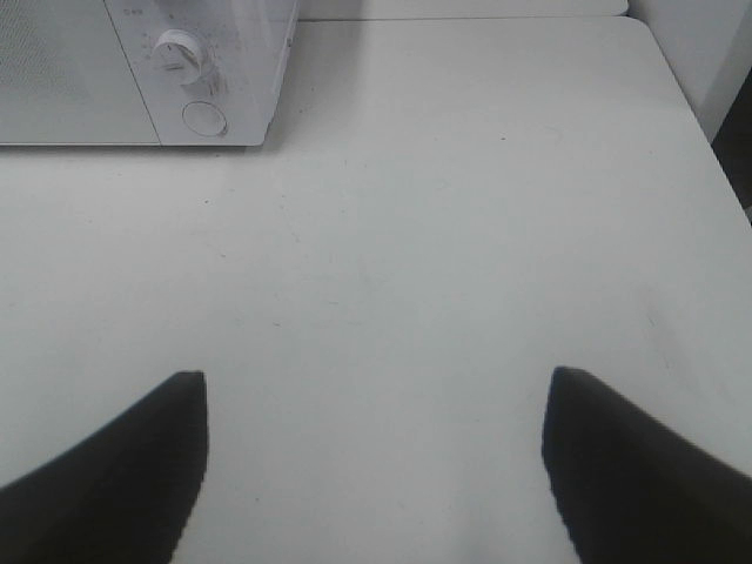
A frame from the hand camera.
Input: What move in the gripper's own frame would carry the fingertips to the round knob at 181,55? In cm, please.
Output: Roughly 13.7 centimetres left, 5.6 centimetres up and 36.7 centimetres forward.
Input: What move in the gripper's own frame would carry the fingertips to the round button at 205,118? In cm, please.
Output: Roughly 13.8 centimetres left, 0.5 centimetres up and 41.5 centimetres forward.
